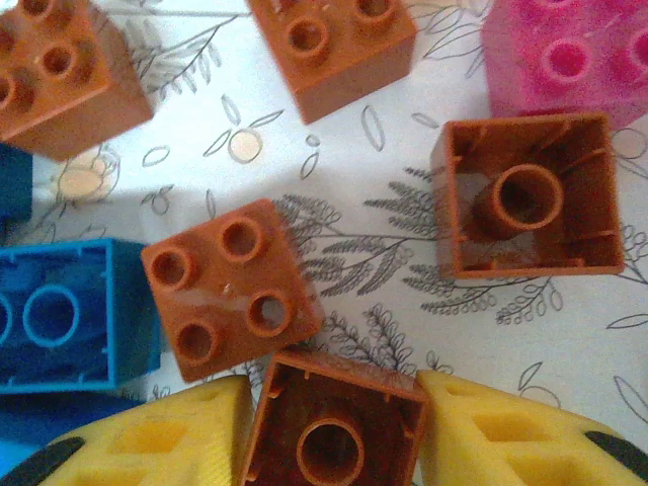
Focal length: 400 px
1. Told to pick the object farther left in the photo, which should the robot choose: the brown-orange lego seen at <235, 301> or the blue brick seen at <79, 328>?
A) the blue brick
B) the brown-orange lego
A) the blue brick
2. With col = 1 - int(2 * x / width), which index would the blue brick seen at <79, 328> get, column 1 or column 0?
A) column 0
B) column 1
B) column 1
